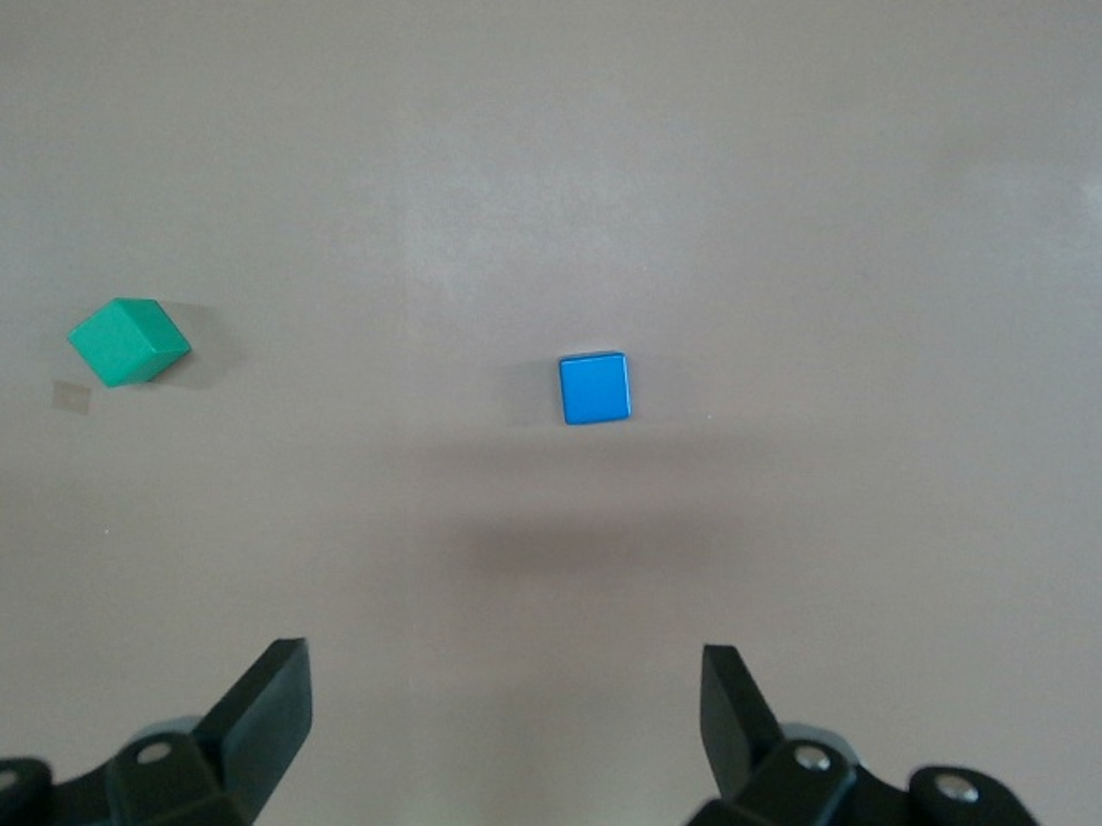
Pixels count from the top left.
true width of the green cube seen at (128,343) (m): 0.07
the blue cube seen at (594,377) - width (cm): 5
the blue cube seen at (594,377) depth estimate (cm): 50
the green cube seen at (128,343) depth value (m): 0.49
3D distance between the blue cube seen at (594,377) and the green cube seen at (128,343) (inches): 14
